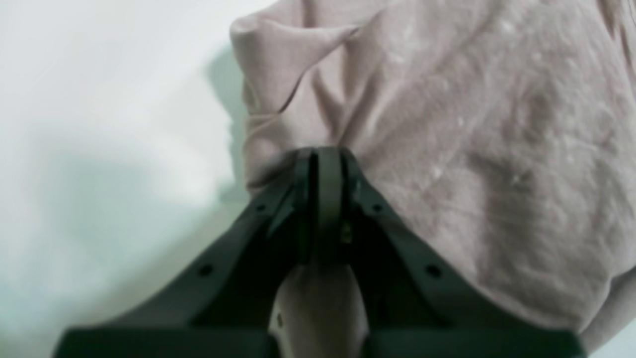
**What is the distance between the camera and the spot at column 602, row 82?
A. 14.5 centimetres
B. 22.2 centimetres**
A

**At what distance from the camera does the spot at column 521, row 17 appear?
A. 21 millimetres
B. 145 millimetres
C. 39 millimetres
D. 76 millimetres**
B

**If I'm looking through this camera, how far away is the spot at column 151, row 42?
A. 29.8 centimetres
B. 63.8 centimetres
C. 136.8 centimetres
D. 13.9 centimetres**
D

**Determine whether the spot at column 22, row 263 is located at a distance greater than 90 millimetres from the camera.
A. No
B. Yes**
B

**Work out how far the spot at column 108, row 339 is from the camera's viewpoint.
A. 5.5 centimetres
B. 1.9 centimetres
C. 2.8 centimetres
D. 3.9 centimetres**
D

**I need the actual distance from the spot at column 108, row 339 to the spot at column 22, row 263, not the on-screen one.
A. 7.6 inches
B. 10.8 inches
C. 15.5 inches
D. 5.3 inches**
D

